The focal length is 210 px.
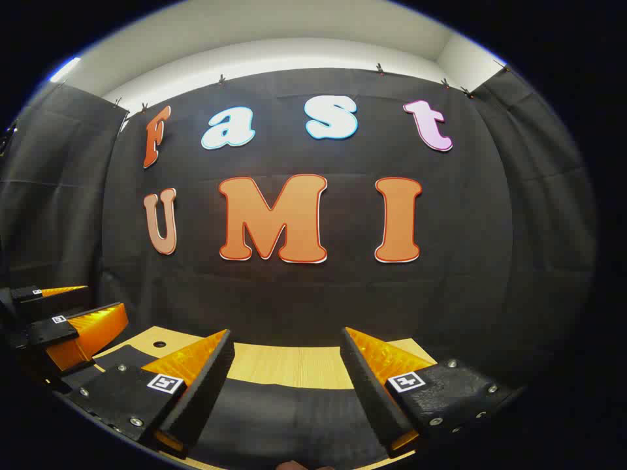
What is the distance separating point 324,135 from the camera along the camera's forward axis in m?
0.695

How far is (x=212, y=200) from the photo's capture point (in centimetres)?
69.4

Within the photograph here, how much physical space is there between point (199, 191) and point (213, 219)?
14.1 centimetres

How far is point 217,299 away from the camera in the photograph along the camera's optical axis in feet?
2.333

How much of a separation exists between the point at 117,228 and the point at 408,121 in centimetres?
134.9

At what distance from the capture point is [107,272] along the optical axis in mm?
576

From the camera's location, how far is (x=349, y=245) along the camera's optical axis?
70.7 cm

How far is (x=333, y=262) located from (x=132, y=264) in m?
0.863

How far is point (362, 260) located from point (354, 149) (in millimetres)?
442

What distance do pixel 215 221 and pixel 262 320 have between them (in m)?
0.457

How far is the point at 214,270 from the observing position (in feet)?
2.312

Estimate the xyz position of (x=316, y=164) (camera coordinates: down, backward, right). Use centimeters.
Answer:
(-27.9, -69.6, 1.6)

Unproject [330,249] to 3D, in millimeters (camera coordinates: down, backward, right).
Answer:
(53, -704, 57)

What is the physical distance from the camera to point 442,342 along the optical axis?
726 millimetres

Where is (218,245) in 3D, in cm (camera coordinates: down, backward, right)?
(4.1, -70.2, -34.1)

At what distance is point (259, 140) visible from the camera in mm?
689

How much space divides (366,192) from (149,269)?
3.120 ft

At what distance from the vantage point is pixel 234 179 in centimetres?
67.7
